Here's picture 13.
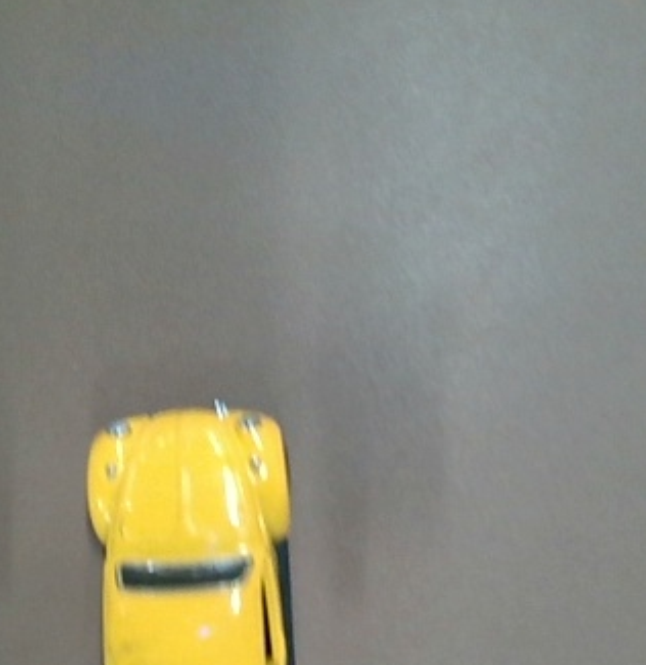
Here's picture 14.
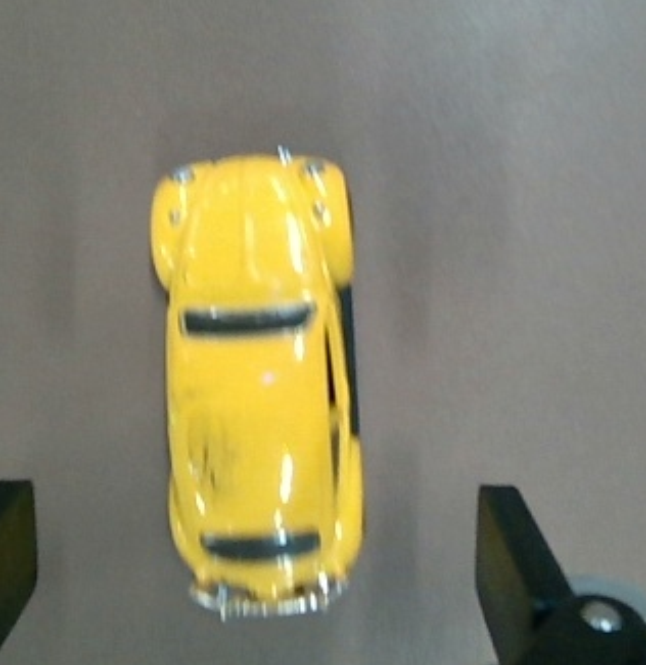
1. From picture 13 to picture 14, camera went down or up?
Down.
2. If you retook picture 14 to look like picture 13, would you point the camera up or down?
Up.
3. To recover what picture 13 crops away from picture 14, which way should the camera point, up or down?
Down.
